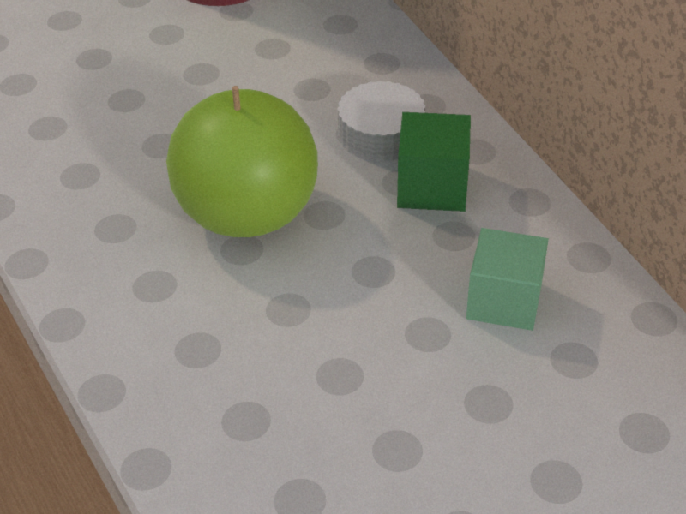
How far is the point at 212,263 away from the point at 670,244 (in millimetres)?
182

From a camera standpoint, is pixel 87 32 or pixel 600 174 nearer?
pixel 600 174

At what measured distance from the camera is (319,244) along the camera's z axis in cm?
49.0

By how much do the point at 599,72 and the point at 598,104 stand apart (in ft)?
0.046

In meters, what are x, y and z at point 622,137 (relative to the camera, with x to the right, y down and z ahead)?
(0.109, -0.047, 0.461)

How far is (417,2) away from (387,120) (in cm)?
9.7

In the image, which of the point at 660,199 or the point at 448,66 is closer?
the point at 660,199

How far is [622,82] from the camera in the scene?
1.472 ft

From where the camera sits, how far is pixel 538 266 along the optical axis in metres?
0.443

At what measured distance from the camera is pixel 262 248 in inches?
19.27

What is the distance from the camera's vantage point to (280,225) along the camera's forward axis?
1.569 ft

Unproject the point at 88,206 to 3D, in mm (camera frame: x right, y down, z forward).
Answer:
(-109, -22, 509)

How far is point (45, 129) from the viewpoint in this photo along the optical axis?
1.793ft

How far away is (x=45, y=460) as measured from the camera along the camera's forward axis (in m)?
1.254

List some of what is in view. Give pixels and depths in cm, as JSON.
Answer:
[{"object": "block", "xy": [506, 278], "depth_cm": 43.9}, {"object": "cube", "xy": [433, 161], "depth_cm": 48.5}]

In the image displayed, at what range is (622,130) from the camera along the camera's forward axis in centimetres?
46.0

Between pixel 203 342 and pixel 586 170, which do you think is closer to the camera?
pixel 203 342
